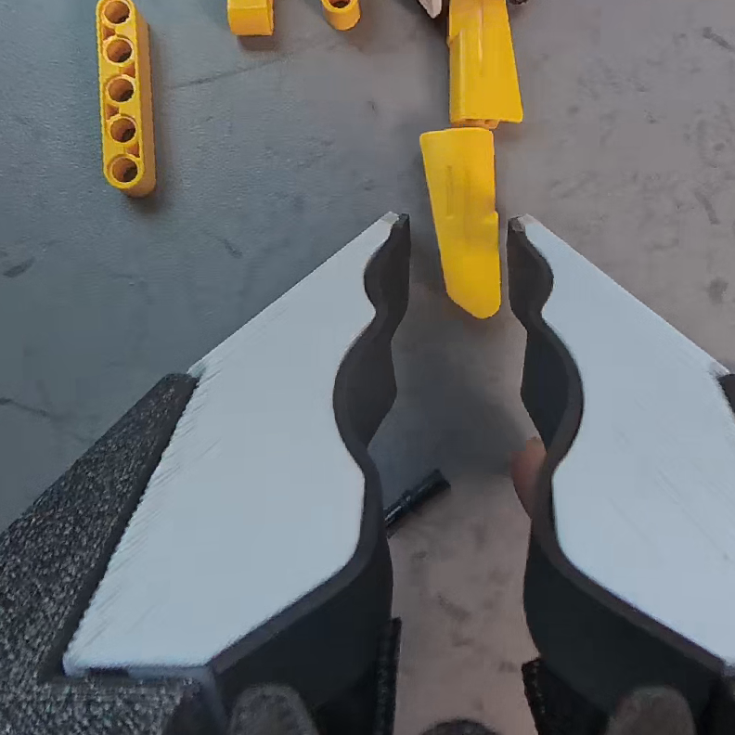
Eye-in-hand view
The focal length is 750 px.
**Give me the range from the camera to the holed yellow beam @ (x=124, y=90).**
15.6 centimetres

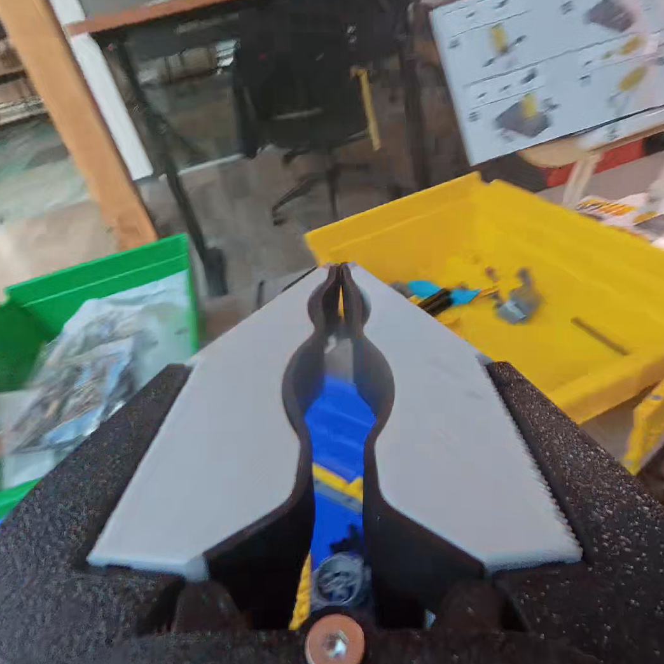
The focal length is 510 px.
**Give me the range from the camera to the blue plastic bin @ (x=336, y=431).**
41.0 centimetres

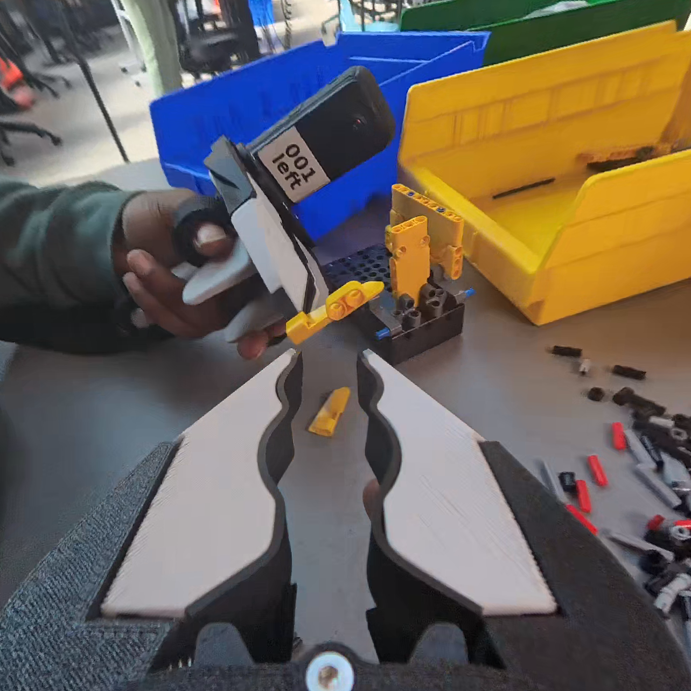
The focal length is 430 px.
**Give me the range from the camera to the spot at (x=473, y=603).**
6.0 centimetres

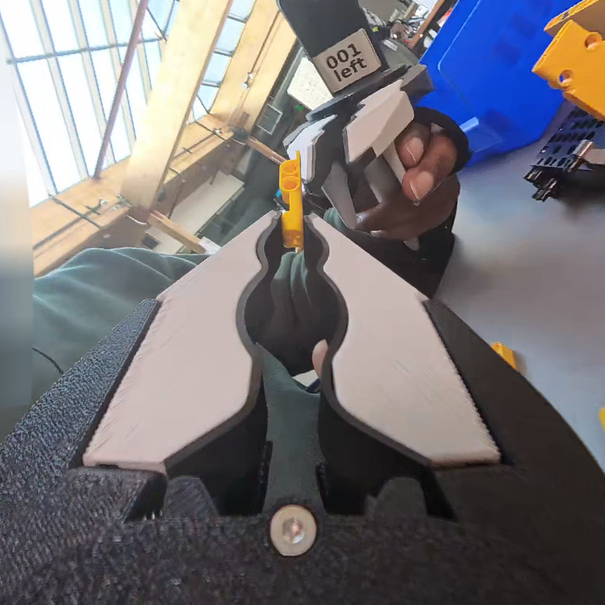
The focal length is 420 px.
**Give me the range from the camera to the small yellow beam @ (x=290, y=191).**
13.9 centimetres

